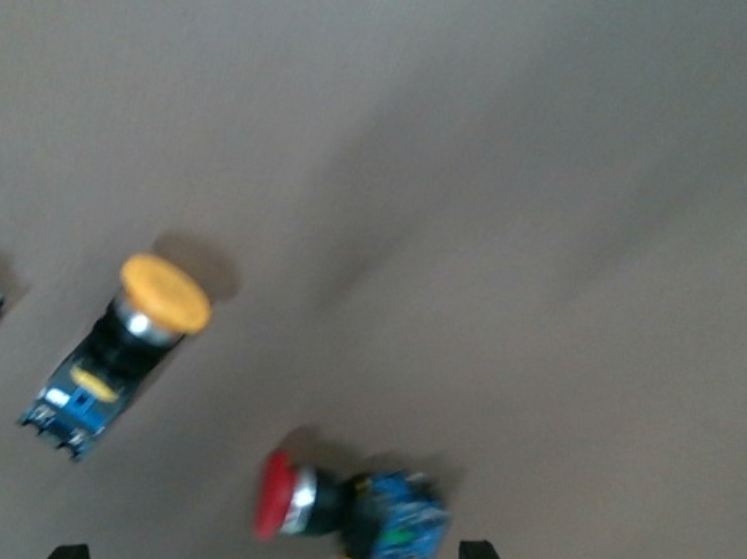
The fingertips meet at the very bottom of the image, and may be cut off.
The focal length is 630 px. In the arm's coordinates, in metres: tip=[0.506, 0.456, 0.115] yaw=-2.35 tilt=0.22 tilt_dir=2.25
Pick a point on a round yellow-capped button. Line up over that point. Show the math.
Round yellow-capped button: at (160, 292)
Where the gripper would land: (295, 379)
Gap right in the picture ~ -0.046 m
Gap up in the picture ~ 0.048 m
Picture right, in the arm's axes = (cos(yaw), sin(yaw)) = (cos(-2.35), sin(-2.35)) = (-0.703, -0.711)
Picture up, in the arm's axes = (-sin(yaw), cos(yaw)) = (0.711, -0.703)
Move = gap right * picture right + gap up * picture up = -0.046 * (-0.703, -0.711) + 0.048 * (0.711, -0.703) = (0.066, -0.001) m
New position = tip + move = (0.506, 0.456) + (0.066, -0.001) = (0.572, 0.455) m
Length of the move = sqrt(0.066**2 + (-0.001)**2) = 0.066 m
Lined up before the move (within 0.02 m)? 0.066 >= 0.02, so no
